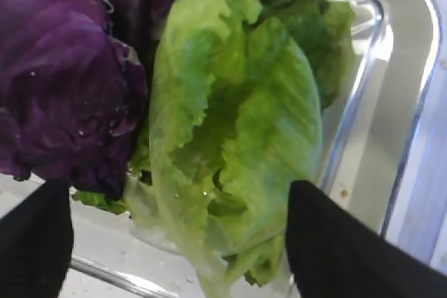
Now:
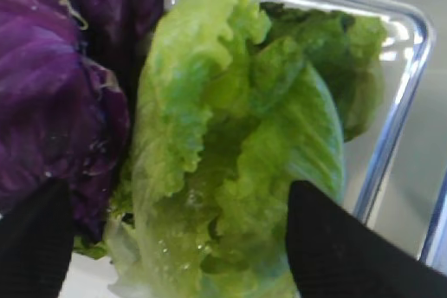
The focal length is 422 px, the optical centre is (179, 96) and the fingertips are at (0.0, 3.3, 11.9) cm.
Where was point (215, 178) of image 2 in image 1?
[218, 137]
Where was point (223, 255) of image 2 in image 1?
[225, 201]
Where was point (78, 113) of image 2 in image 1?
[106, 81]
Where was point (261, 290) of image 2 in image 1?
[257, 227]
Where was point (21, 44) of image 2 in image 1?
[60, 25]
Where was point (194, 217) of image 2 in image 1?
[201, 170]
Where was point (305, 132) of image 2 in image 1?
[289, 93]
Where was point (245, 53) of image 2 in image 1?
[241, 31]
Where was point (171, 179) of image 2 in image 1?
[182, 132]
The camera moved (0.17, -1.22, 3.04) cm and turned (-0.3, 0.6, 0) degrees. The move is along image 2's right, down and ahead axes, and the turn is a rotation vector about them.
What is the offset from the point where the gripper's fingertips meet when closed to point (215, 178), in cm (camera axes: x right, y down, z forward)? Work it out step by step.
Same point in image 1: (218, 137)
Lens distortion: small
Without the rotation = (218, 137) rotated by (0.3, -0.6, 0) degrees = (214, 135)
Disparity in y = 135 - 178 = -43 px
Pixels from centre = 135 - 96 = 39 px
Depth = (focal length × move down - pixels from centre × move ahead) / disparity = (422 × (-1.22) - 39 × 3.04) / (-43) = (-514.84 - 118.56) / (-43) = -633.4 / (-43) = 14.7 cm
Right of the camera = (x - centre x) × depth / focal length = (215 - 179) × 14.7 / 422 = 1.3 cm
Down from the camera = (y - centre y) × depth / focal length = (178 - 96) × 14.7 / 422 = 2.9 cm
Offset = (right, down, depth) - fingertips = (1.3, 2.9, 14.7) - (0.0, 3.3, 11.9) = (1.3, -0.4, 2.8) cm
Is that point where the fingertips would close? no
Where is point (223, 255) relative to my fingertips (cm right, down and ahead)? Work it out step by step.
Same point in image 1: (225, 201)
Lens distortion: small
Without the rotation = (225, 201) rotated by (0.3, -0.6, 0) degrees = (220, 199)
Disparity in y = 199 - 255 = -56 px
Pixels from centre = 199 - 96 = 103 px
Depth = (focal length × move down - pixels from centre × move ahead) / disparity = (422 × (-1.22) - 103 × 3.04) / (-56) = (-514.84 - 313.12) / (-56) = -827.96 / (-56) = 14.8 cm
Right of the camera = (x - centre x) × depth / focal length = (223 - 179) × 14.8 / 422 = 1.5 cm
Down from the camera = (y - centre y) × depth / focal length = (255 - 96) × 14.8 / 422 = 5.6 cm
Offset = (right, down, depth) - fingertips = (1.5, 5.6, 14.8) - (0.0, 3.3, 11.9) = (1.5, 2.3, 2.9) cm
Is that point where the fingertips would close? no
